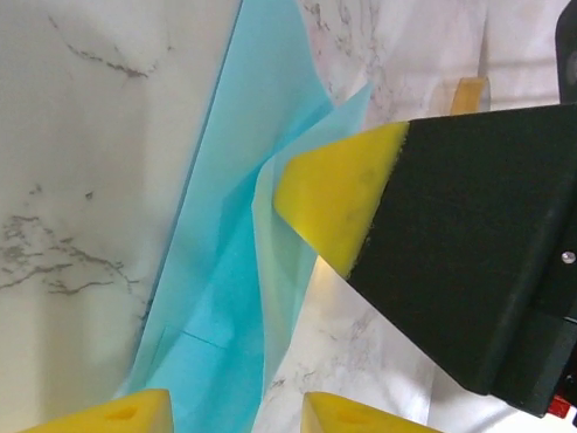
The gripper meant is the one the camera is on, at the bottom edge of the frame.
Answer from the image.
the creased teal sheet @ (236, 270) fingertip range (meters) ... 0.05
